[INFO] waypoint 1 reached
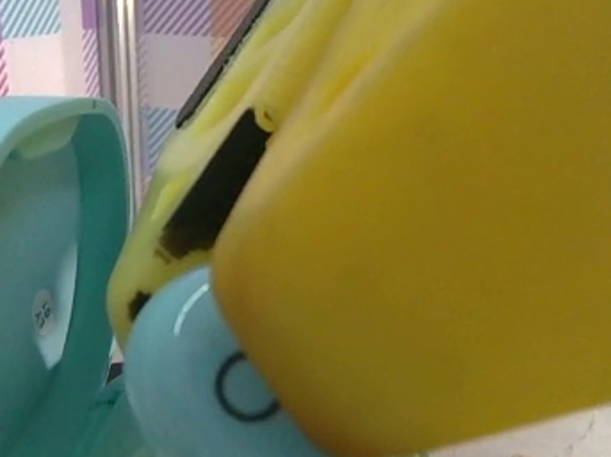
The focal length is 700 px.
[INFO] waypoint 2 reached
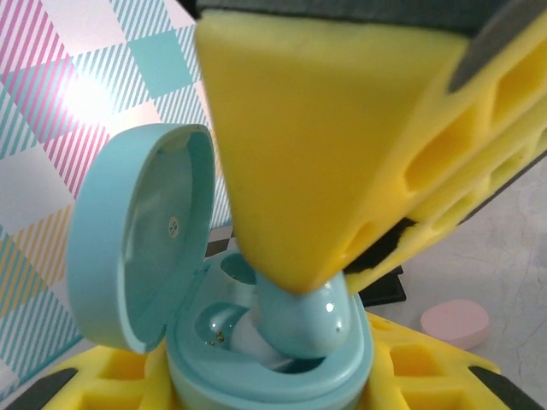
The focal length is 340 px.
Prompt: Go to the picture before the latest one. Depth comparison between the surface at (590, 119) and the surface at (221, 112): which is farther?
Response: the surface at (221, 112)

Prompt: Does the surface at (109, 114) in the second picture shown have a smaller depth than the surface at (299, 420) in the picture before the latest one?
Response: no

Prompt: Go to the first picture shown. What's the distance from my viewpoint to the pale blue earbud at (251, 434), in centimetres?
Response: 4.9 centimetres

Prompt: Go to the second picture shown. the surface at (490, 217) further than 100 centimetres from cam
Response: no

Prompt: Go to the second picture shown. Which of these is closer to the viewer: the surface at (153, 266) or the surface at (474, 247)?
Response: the surface at (153, 266)

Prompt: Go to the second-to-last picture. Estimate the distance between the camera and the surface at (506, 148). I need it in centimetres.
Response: 3.4 centimetres

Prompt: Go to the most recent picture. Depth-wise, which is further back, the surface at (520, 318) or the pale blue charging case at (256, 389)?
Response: the surface at (520, 318)

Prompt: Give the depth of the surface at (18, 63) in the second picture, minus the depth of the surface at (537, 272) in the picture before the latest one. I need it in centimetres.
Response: 37.7 centimetres

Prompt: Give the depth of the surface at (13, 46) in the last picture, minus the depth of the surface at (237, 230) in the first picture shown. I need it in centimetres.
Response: 37.0 centimetres

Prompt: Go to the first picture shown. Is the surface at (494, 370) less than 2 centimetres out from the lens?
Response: no

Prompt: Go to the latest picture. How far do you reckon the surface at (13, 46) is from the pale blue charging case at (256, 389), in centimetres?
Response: 52.4 centimetres

